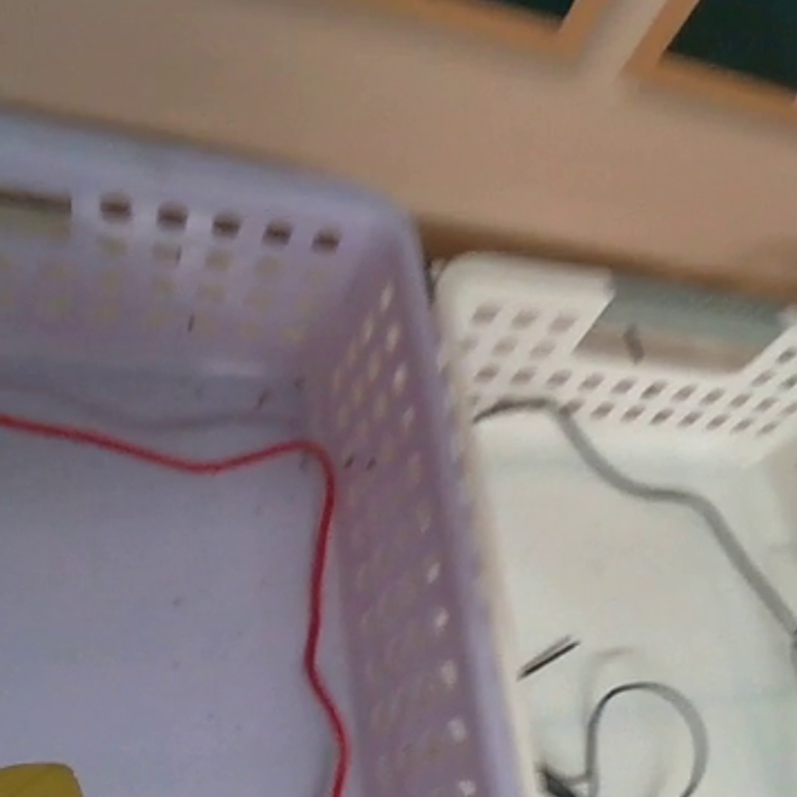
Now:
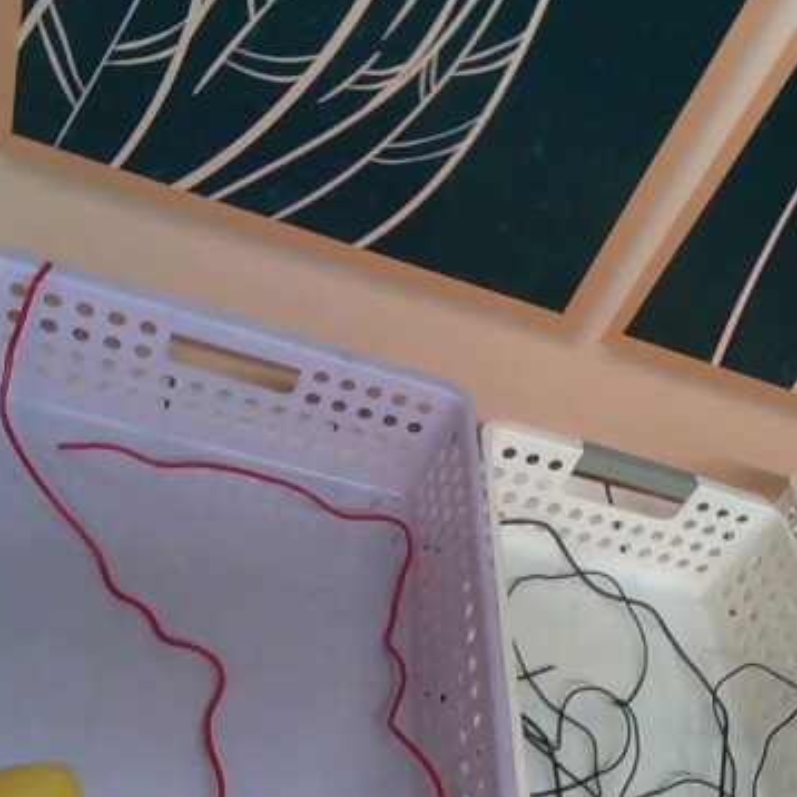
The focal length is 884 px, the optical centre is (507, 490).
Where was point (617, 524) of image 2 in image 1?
[655, 388]
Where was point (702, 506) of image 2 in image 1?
[786, 355]
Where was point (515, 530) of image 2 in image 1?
[496, 422]
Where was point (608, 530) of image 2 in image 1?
[640, 398]
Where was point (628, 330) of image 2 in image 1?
[674, 46]
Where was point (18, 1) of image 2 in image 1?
out of view
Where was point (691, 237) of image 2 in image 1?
out of view
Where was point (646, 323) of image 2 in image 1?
[705, 31]
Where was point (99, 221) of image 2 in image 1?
out of view
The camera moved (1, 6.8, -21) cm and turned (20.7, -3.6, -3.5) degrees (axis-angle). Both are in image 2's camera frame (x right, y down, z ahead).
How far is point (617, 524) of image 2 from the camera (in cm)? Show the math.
In image 1: (655, 388)
Lens distortion: small
Corrected for the turn = (655, 388) rotated by (-20.7, 3.6, 3.5) degrees = (714, 725)
Disparity in y = 725 - 524 = 201 px
Pixels from centre = 725 - 490 = 235 px
Depth = (focal length * move down - pixels from centre * move ahead) / disparity = (884 * 6.8 - 235 * (-21)) / 201 = (6011.2 - (-4935)) / 201 = 10946.2 / 201 = 54.5 cm
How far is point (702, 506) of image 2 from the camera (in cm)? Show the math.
In image 1: (786, 355)
Lens distortion: small
Corrected for the turn = (786, 355) rotated by (-20.7, 3.6, 3.5) degrees = (851, 699)
Disparity in y = 699 - 506 = 193 px
Pixels from centre = 699 - 490 = 209 px
Depth = (focal length * move down - pixels from centre * move ahead) / disparity = (884 * 6.8 - 209 * (-21)) / 193 = (6011.2 - (-4389)) / 193 = 10400.2 / 193 = 53.9 cm
